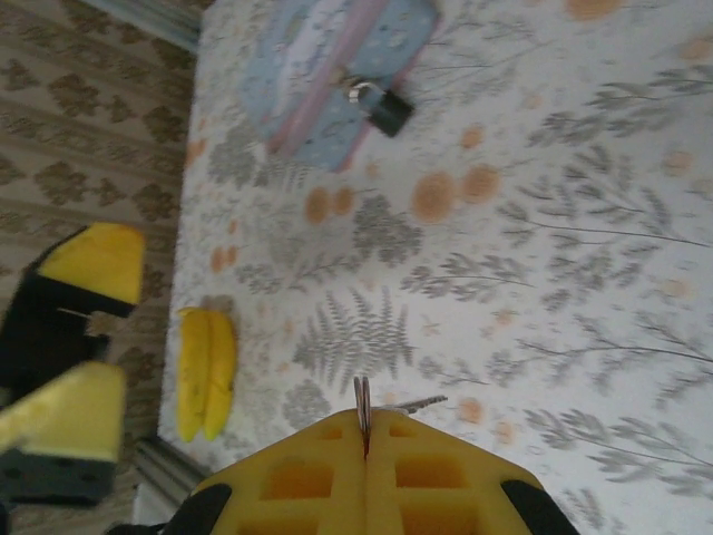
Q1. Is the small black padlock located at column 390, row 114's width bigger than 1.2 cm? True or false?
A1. True.

